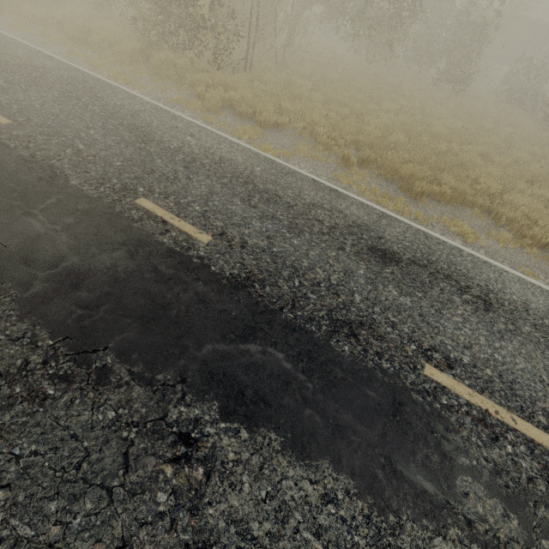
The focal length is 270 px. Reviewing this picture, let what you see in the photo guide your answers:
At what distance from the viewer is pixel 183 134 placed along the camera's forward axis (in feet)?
22.1

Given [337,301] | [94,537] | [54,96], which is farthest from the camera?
[54,96]

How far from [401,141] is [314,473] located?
10.2 metres

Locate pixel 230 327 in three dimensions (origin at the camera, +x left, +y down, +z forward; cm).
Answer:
(54, 64, 335)

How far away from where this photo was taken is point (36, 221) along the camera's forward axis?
3.87 metres

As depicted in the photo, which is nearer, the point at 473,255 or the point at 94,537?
the point at 94,537

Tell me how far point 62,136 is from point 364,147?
25.6 ft

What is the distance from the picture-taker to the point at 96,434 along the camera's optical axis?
244cm

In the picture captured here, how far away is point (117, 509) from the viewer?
2154mm

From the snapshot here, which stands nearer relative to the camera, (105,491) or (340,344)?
(105,491)

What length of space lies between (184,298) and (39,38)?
534 inches

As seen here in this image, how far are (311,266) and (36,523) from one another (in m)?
3.86

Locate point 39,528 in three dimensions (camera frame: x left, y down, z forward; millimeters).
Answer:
(1731, 1877, 2025)

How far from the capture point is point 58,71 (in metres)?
7.83

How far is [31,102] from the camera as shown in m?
6.16

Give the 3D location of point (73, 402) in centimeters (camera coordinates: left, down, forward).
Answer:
(188, 120, 256)

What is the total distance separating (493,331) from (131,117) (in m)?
8.69

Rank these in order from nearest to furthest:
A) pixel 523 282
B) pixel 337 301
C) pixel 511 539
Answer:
pixel 511 539
pixel 337 301
pixel 523 282

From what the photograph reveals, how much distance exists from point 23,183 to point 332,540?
20.0ft

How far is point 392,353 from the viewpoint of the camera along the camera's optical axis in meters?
3.54

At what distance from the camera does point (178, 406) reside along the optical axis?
2693 millimetres

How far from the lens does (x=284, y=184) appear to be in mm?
6066

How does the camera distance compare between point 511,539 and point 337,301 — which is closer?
point 511,539
